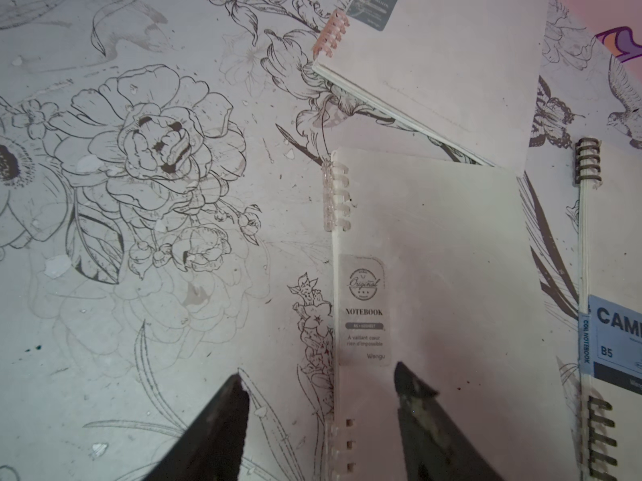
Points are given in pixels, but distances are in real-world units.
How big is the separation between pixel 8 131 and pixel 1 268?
0.08 m

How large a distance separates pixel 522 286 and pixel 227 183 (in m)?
0.22

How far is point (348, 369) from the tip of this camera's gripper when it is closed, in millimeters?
65

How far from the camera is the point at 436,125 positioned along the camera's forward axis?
0.696ft

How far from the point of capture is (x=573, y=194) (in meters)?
0.23

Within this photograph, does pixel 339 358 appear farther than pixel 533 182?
No

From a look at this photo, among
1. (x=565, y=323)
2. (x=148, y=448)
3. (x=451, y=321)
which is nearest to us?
(x=148, y=448)

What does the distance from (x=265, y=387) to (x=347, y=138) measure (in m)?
0.16

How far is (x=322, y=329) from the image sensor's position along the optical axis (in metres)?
0.16

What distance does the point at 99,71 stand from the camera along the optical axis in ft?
0.58

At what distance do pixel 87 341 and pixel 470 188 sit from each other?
25.5cm

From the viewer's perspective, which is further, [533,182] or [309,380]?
[533,182]

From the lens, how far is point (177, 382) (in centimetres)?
14.2

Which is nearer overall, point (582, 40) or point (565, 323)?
point (565, 323)

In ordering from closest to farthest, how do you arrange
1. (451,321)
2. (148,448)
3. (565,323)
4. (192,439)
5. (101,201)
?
1. (192,439)
2. (148,448)
3. (101,201)
4. (451,321)
5. (565,323)

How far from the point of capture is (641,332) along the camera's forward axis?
8.17 inches

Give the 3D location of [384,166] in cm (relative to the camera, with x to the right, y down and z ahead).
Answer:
(4.6, -5.0, 19.4)

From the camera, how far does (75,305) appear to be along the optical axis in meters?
0.14

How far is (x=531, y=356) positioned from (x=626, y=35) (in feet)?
1.25

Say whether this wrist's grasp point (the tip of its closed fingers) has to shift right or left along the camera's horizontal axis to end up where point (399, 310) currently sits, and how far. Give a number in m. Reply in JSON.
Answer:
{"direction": "right", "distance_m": 0.049}

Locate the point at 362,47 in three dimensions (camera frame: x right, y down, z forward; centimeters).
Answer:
(3.4, -14.6, 21.6)

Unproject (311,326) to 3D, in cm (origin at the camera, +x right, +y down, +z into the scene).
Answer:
(-0.5, 4.8, 16.3)

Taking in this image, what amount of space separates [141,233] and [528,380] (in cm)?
25.9

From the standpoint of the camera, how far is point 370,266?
0.571ft

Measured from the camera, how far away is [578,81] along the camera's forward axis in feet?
0.91

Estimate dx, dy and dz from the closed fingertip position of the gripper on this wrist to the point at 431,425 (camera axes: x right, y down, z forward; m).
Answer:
(0.028, -0.005, -0.026)

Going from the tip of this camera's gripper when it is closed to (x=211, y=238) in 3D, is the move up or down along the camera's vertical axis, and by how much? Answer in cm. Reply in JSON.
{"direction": "up", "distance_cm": 5.0}
